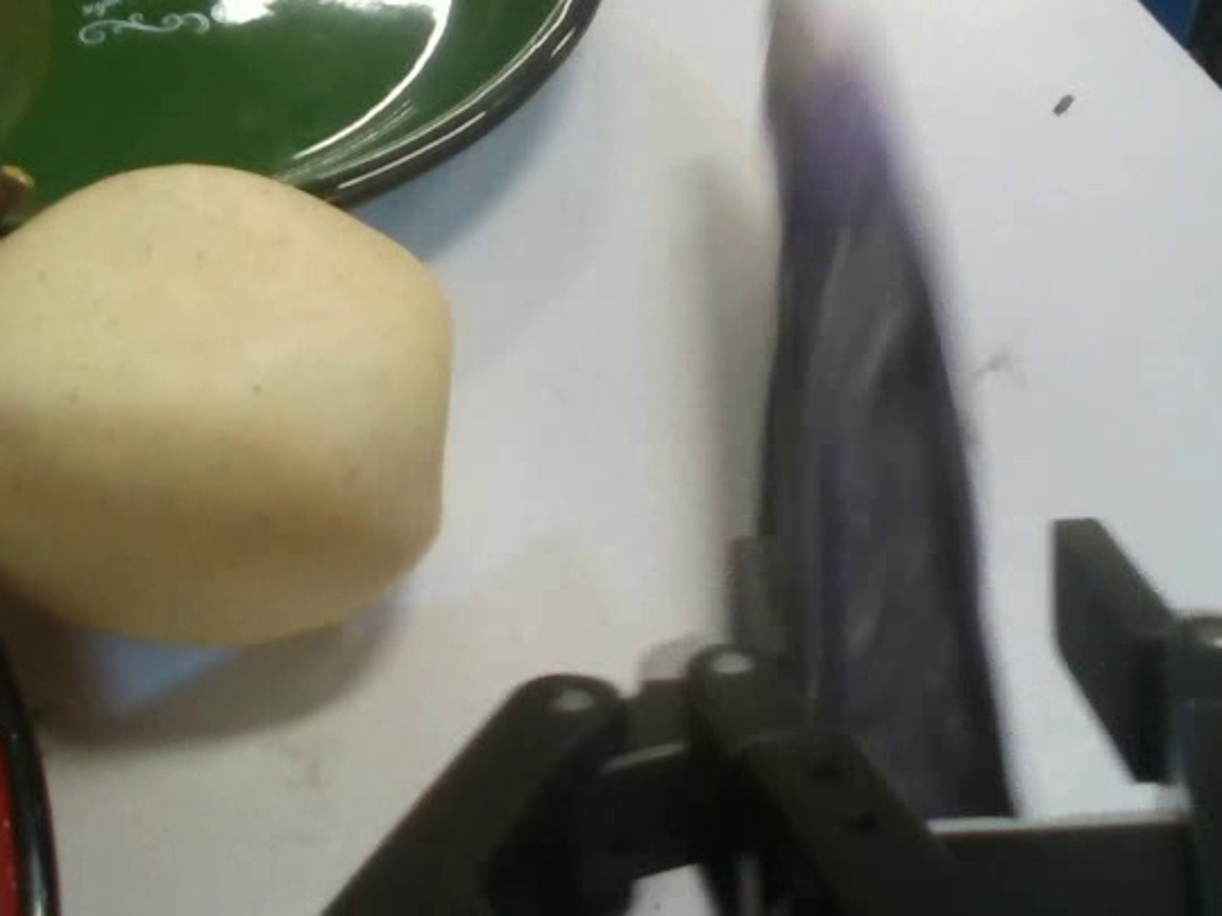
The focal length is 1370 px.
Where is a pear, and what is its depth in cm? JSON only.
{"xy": [198, 366], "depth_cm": 19.9}
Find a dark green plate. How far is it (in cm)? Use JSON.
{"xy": [314, 7], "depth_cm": 33.0}
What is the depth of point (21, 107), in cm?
29.9
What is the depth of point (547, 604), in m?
0.253
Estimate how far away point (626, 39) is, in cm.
34.2
